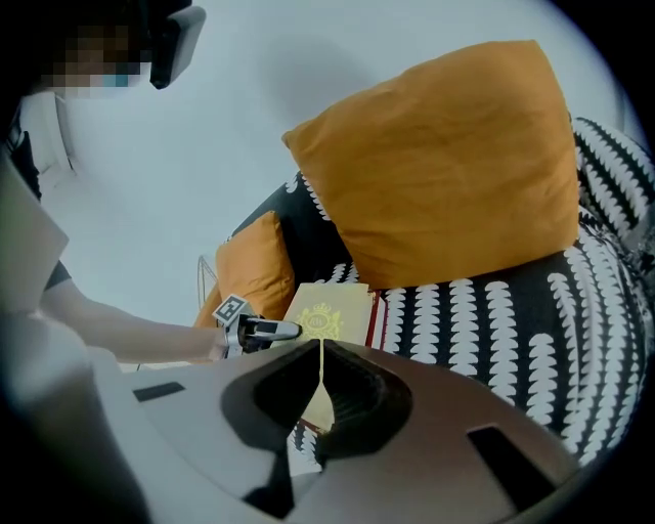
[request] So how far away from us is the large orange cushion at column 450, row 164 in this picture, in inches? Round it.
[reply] 6 inches
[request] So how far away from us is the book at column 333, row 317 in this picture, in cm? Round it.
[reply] 25 centimetres
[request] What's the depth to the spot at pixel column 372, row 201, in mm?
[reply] 215 millimetres
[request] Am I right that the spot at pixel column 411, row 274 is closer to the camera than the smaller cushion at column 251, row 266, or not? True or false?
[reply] true
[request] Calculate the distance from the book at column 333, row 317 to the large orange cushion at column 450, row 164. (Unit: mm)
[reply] 280 millimetres
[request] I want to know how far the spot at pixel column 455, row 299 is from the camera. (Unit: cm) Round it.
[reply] 22 centimetres
